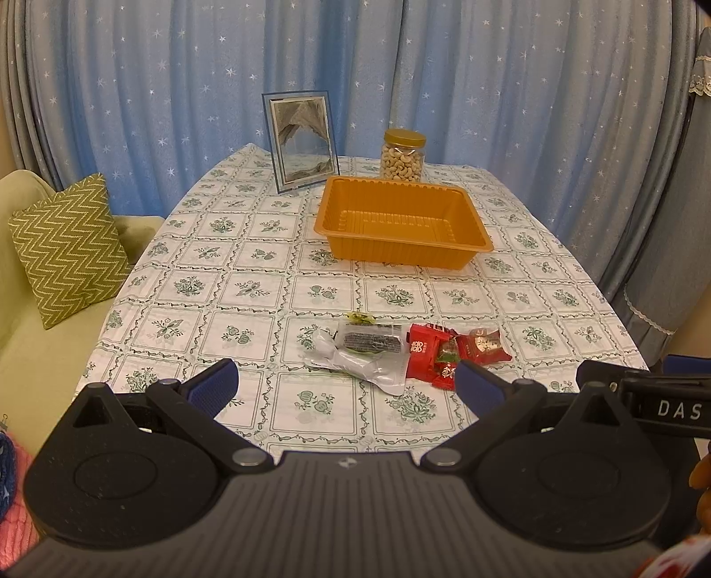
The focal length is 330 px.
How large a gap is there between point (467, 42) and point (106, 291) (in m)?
1.336

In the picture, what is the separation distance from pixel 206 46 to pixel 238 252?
71.9 cm

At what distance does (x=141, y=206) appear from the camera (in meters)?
1.085

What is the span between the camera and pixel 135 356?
0.343 m

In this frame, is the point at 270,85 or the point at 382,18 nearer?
the point at 382,18

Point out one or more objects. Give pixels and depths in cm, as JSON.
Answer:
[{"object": "dark bar", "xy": [371, 343], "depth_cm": 36.9}, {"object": "silver wrapper", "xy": [356, 367], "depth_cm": 34.3}, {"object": "green zigzag cushion", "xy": [67, 251], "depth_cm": 72.8}, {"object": "empty orange plastic tray", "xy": [402, 247], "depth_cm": 48.2}]

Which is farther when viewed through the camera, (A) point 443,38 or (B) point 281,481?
(A) point 443,38

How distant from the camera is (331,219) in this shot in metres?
0.547

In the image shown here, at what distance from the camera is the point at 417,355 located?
0.350 metres

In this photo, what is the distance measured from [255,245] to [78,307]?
751mm

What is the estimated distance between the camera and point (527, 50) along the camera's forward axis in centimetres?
75.9

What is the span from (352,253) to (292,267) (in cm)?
9.5

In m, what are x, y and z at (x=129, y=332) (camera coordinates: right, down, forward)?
(-0.288, 0.068, 0.369)

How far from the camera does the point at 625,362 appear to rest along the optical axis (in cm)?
35.4

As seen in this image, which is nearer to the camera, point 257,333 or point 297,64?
point 257,333

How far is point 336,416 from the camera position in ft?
1.026

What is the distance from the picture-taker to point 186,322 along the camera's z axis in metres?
0.396

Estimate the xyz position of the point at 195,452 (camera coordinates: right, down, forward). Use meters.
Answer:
(-0.032, 0.036, 0.058)
